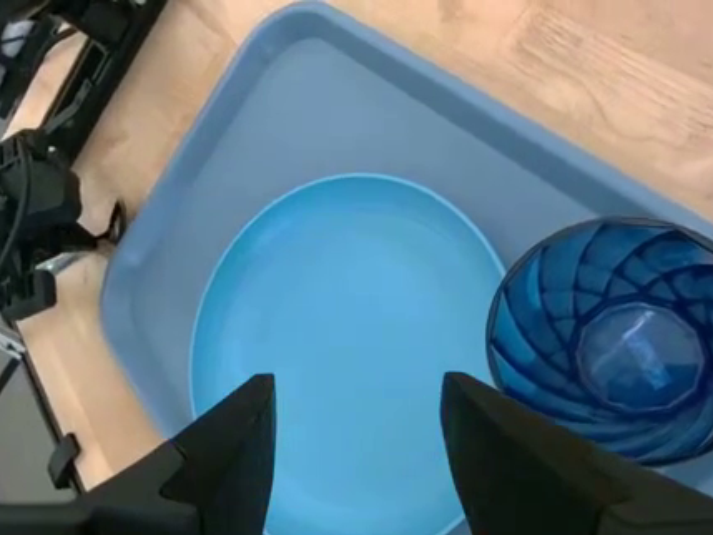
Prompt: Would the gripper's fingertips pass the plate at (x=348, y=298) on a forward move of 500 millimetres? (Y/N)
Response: Y

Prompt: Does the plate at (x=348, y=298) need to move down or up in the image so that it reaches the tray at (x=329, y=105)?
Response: Up

